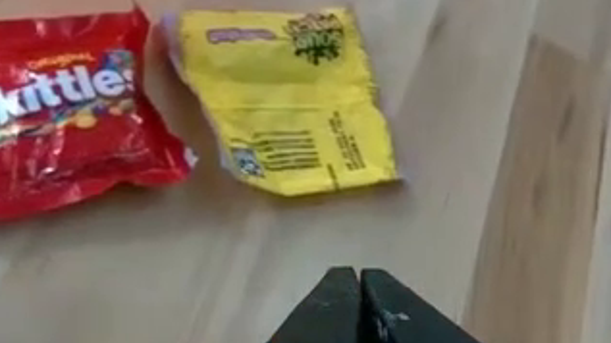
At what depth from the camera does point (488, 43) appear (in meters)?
0.27

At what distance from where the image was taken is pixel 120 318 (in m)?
0.18

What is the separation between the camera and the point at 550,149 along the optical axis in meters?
0.25

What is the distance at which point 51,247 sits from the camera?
182 millimetres

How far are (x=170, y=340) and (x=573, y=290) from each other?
0.14m

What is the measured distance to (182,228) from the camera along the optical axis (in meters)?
0.20

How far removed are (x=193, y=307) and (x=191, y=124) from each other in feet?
0.20

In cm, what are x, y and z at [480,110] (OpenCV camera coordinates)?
(7.0, -2.4, 25.2)

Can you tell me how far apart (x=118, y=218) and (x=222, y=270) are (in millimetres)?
36

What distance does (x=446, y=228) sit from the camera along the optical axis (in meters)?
0.22

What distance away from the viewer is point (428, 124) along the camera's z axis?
9.51 inches

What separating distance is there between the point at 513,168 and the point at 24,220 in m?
0.17

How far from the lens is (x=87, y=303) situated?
17.8 cm

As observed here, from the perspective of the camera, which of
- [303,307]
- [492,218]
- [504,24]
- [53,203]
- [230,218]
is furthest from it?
[504,24]

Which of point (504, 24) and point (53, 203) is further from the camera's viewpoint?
point (504, 24)

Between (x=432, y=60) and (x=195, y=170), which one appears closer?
(x=195, y=170)

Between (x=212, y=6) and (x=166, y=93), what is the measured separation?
46mm

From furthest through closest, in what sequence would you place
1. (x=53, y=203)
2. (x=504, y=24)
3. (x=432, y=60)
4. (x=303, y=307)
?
(x=504, y=24)
(x=432, y=60)
(x=53, y=203)
(x=303, y=307)

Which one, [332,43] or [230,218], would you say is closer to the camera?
[230,218]

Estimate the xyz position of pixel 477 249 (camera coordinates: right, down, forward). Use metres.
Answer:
(0.061, 0.028, 0.221)

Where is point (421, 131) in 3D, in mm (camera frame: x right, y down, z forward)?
(44, -15, 238)

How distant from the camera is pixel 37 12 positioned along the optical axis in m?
0.22

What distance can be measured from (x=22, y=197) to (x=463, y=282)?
5.63 inches
